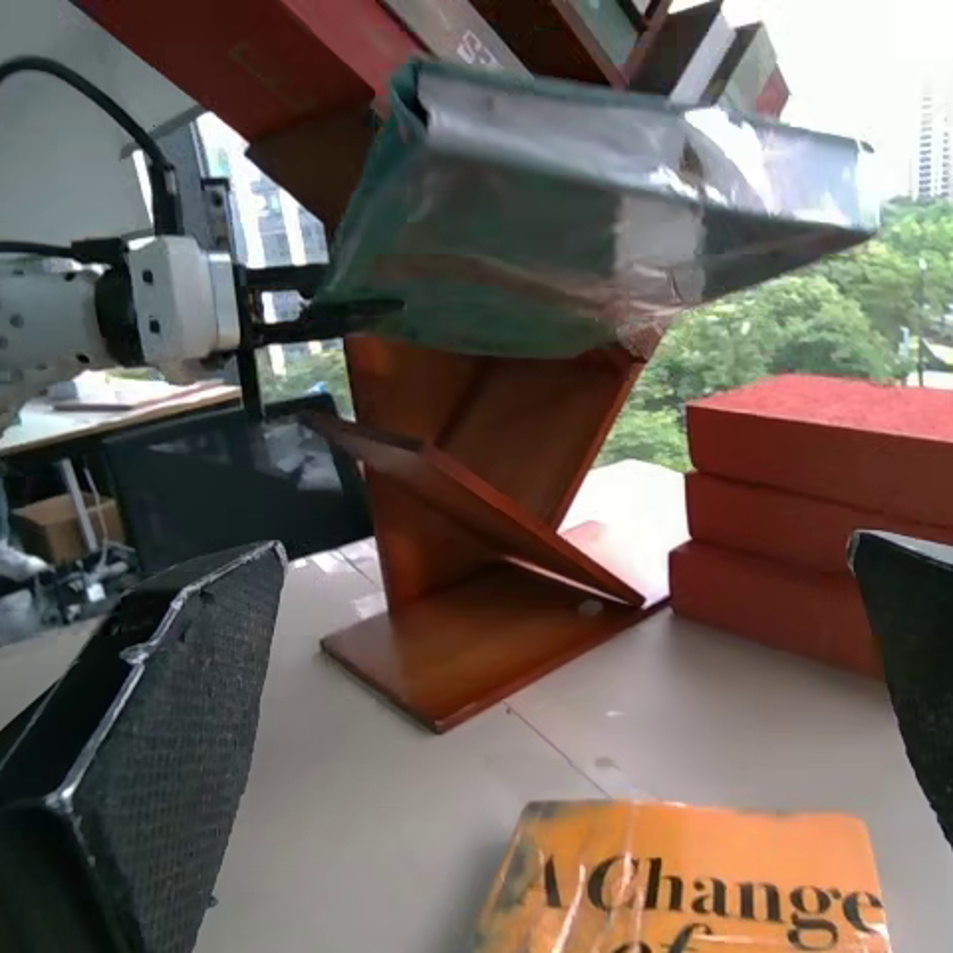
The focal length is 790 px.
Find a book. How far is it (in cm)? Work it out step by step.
Location: (602, 874)
Endpoints: (499, 876), (876, 876)
Apparent size = 876 − 499 = 377 px
True size ≈ 14.5 cm
Distance = focal length × true size / apparent size = 790 × 14.5 / 377 = 30.4 cm
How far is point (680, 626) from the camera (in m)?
0.559
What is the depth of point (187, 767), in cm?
7.2
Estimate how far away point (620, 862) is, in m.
0.314
